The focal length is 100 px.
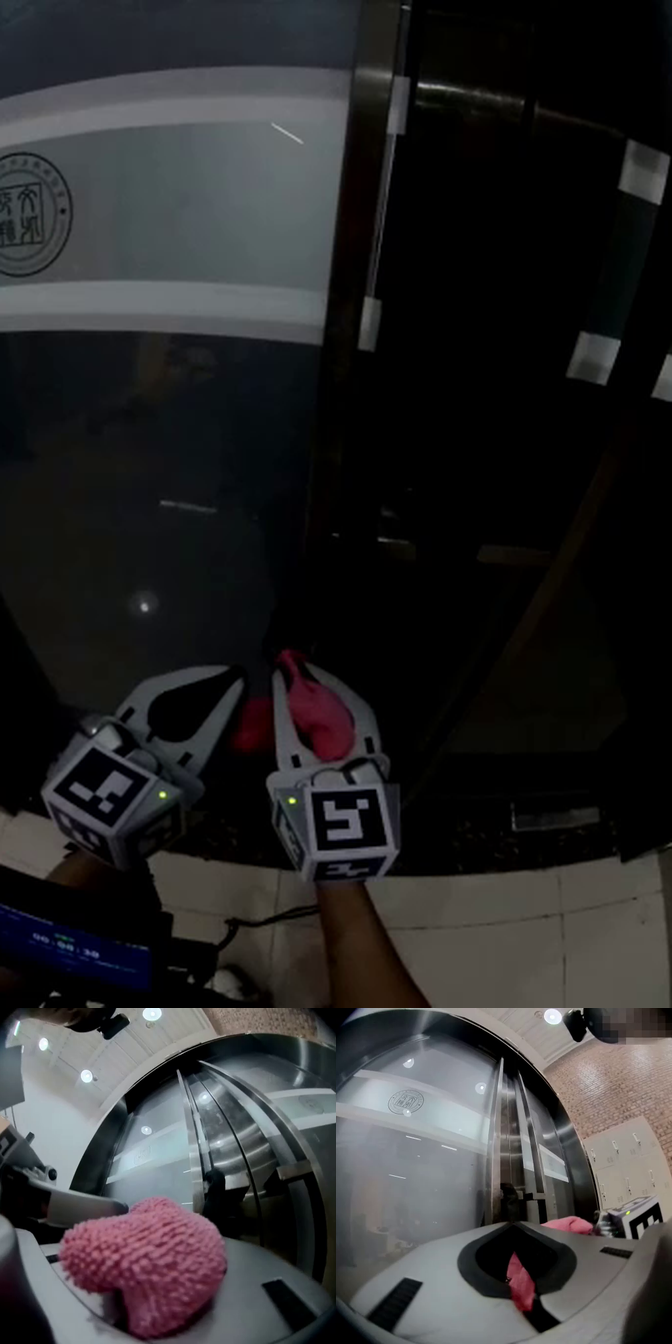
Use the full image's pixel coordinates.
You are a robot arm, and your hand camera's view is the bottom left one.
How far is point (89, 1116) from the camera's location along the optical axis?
2.959 m

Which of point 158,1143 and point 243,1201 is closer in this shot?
point 243,1201

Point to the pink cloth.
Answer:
(147, 1261)

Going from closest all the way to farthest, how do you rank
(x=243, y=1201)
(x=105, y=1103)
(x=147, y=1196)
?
(x=243, y=1201), (x=147, y=1196), (x=105, y=1103)

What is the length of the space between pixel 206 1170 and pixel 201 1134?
15.2 cm

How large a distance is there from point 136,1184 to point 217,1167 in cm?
34.9

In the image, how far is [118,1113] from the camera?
952mm

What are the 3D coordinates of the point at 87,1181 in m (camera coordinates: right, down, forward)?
(-0.605, 0.037, 0.627)

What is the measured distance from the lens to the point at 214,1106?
355 mm

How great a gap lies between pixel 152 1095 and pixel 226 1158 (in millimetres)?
1154

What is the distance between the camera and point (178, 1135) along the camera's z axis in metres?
0.420

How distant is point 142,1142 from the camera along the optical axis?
57.8 centimetres

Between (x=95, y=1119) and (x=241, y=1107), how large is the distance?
4.720 metres

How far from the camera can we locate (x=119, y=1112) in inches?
38.40

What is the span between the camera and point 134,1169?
507 mm

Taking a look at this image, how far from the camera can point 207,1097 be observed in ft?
1.309

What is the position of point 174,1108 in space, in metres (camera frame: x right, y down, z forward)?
(0.038, -0.414, 0.541)

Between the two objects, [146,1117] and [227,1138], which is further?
[146,1117]
